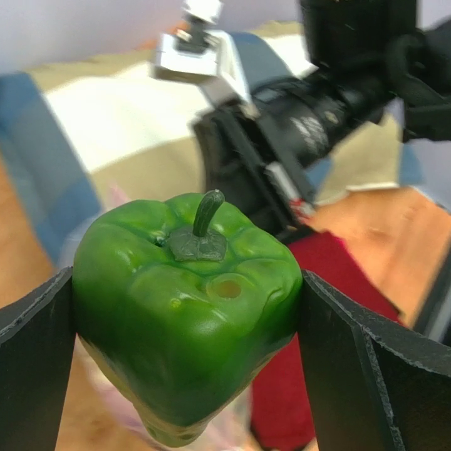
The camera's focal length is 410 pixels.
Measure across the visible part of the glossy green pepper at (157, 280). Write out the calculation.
Real size ~ 6.6 cm
Edges: (96, 220), (254, 376)
Size in the image = sqrt((254 - 96)**2 + (376 - 220)**2) = 222 px
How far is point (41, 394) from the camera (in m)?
0.103
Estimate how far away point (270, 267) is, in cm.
12.1
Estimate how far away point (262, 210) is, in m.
0.291
